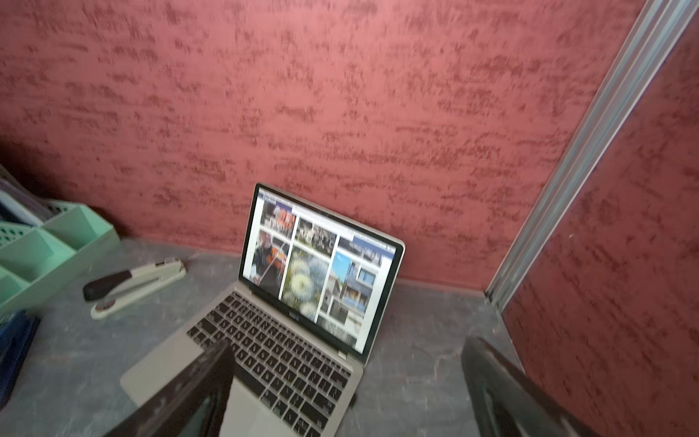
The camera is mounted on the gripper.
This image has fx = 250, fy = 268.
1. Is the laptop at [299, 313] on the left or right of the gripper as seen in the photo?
Left
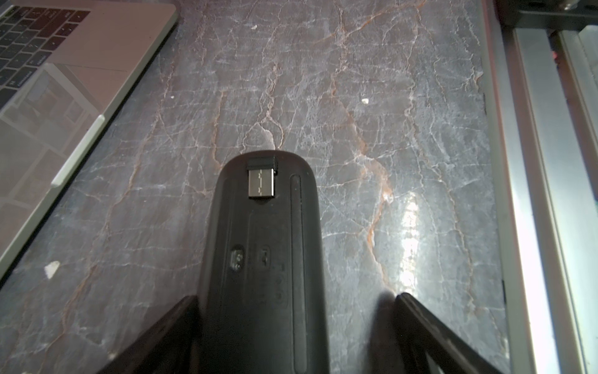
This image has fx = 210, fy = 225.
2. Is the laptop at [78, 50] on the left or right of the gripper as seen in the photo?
Left
